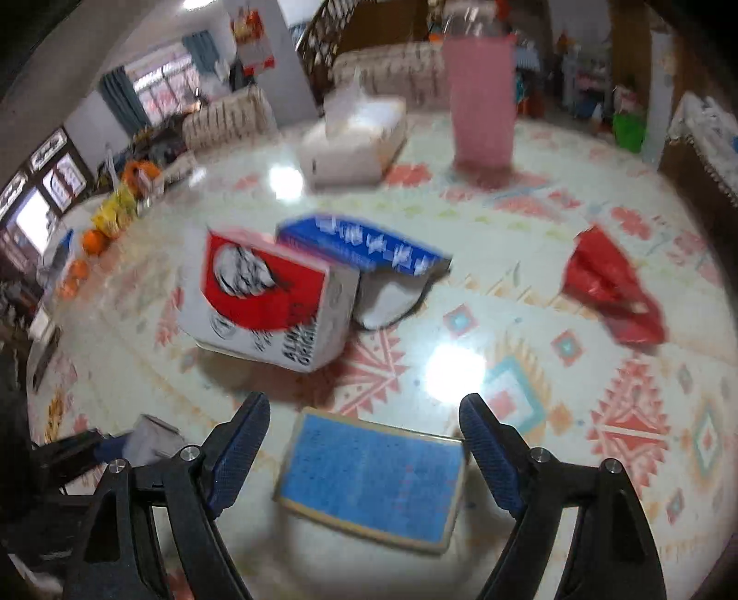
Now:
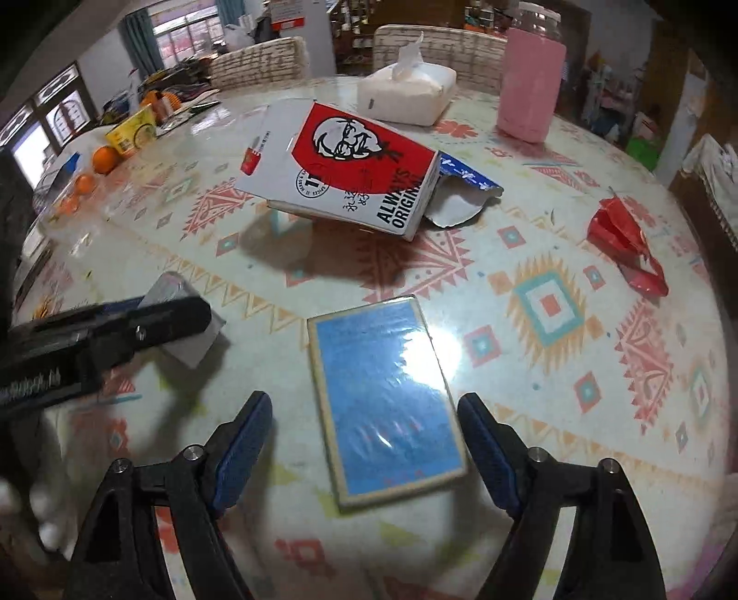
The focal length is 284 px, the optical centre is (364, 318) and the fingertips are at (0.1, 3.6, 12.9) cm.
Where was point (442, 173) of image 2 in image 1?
[366, 269]
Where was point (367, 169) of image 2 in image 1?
[265, 305]
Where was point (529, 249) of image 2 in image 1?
[480, 333]
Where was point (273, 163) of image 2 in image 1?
[192, 300]
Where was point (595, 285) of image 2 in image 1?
[567, 360]
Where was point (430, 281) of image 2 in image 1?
[359, 399]
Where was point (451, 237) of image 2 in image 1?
[386, 339]
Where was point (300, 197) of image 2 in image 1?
[218, 338]
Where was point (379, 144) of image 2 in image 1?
[272, 276]
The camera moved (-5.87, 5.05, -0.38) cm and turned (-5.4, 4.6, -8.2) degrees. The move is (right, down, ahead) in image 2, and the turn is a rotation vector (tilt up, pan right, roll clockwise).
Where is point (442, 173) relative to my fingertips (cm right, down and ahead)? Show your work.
Match in image 1: (366, 269)
Lens distortion: too large to triangulate
Depth: about 16.2 cm
Right of the camera: about 5.1 cm
Down from the camera: about -9.4 cm
Offset = (right, down, depth) - fingertips = (5.1, -9.4, 16.2) - (0.1, 3.6, 12.9) = (5.0, -13.0, 3.3) cm
If I closed now, would that point be between the fingertips? no
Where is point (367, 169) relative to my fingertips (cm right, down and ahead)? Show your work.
Match in image 1: (265, 305)
Lens distortion: significant, but it mostly cancels in the depth
Without the rotation = (265, 305) rotated by (5.4, -4.6, 8.2) degrees = (242, 261)
Shift in x = 242 - 367 = -125 px
Pixels from centre = 242 - 364 = -122 px
Depth = (focal length * move right - pixels from centre * move ahead) / shift = (284 * (-5.87) - (-122) * (-0.38)) / (-125) = (-1667.08 - 46.36) / (-125) = -1713.44 / (-125) = 13.7 cm
Right of the camera: about 0.2 cm
Down from the camera: about -8.0 cm
Offset = (right, down, depth) - fingertips = (0.2, -8.0, 13.7) - (0.1, 3.6, 12.9) = (0.1, -11.6, 0.8) cm
If I closed now, would that point be between the fingertips? no
